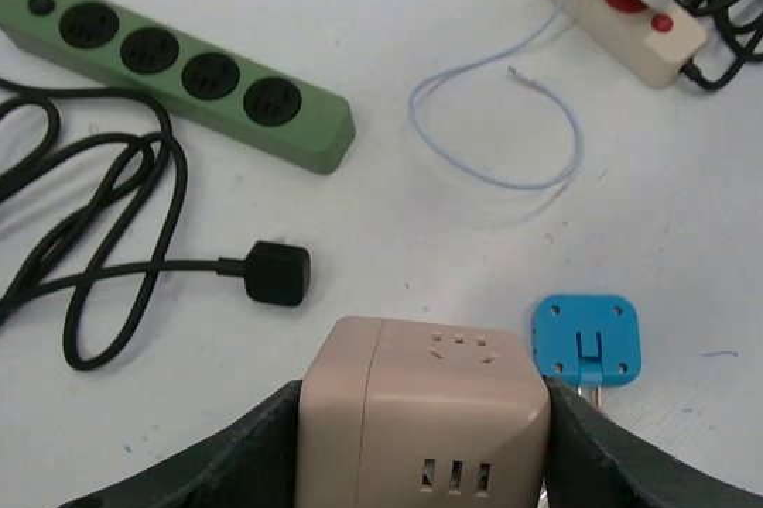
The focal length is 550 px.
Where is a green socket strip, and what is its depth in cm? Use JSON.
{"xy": [277, 113], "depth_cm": 34.8}
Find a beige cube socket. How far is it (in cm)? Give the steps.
Pixel: (426, 416)
Opposite edges: (298, 447), (542, 465)
Size in pixels = √((542 − 298)² + (465 − 447)²) = 245 px
Real size ≈ 5.3 cm
Distance = focal length × real size ÷ size in pixels = 550 × 5.3 ÷ 245 = 11.9 cm
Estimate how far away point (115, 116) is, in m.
0.37
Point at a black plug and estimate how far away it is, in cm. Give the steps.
Pixel: (274, 271)
Opposite edges: (221, 266), (309, 278)
Size in pixels = √((309 − 221)² + (278 − 266)²) = 89 px
Real size ≈ 5.2 cm
Distance = focal length × real size ÷ size in pixels = 550 × 5.2 ÷ 89 = 32.1 cm
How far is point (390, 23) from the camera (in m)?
0.41
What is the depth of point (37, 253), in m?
0.33
